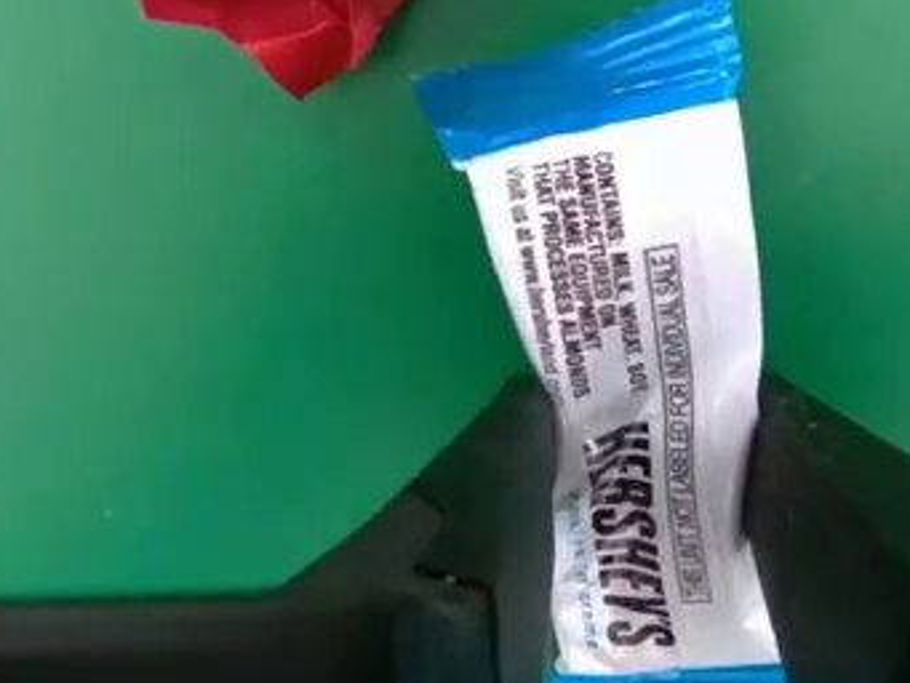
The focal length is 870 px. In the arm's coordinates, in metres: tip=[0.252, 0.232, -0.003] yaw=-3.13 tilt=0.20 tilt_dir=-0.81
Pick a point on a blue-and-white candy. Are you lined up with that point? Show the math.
Blue-and-white candy: pixel (625, 382)
Going straight down, the gripper lands at: (643, 433)
Error right in the image ~ -0.002 m
Error up in the image ~ 0.012 m
Image right, in the arm's axes = (cos(yaw), sin(yaw)) = (cos(-3.13), sin(-3.13)) = (-1.000, -0.012)
Image up, in the arm's axes = (-sin(yaw), cos(yaw)) = (0.012, -1.000)
Move = error right * image right + error up * image up = -0.002 * (-1.000, -0.012) + 0.012 * (0.012, -1.000) = (0.002, -0.012) m
New position = tip + move = (0.252, 0.232) + (0.002, -0.012) = (0.254, 0.220) m
Distance to move = sqrt(0.002**2 + (-0.012)**2) = 0.012 m
Lined up (within 0.02 m)? 0.012 < 0.02, so yes
